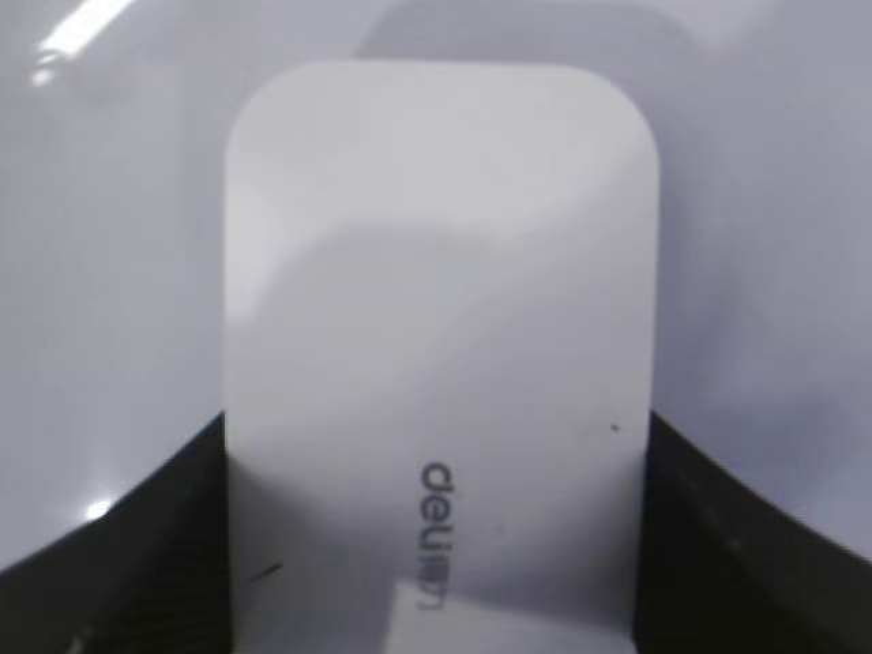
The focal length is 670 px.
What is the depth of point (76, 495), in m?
0.137
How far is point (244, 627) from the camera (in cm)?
10.1
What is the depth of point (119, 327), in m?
0.129
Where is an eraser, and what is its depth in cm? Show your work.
Location: (436, 299)
Edge pixels: (225, 356), (651, 356)
Size in pixels = 651 − 225 = 426 px
Real size ≈ 6.1 cm
Depth = focal length × real size / size in pixels = 670 × 6.1 / 426 = 9.6 cm
